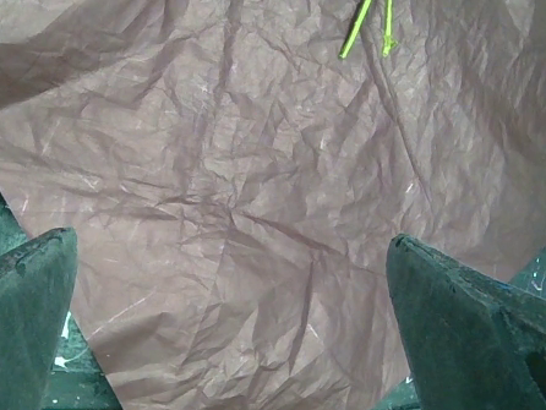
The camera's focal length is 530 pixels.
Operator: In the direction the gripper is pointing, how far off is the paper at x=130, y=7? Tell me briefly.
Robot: Along the tool axis, the paper at x=130, y=7 sits beyond the tool tip by 19.4cm.
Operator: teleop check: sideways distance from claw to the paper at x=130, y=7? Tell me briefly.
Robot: Measured left/right from the fingertips, the paper at x=130, y=7 sits 6.1cm to the left.
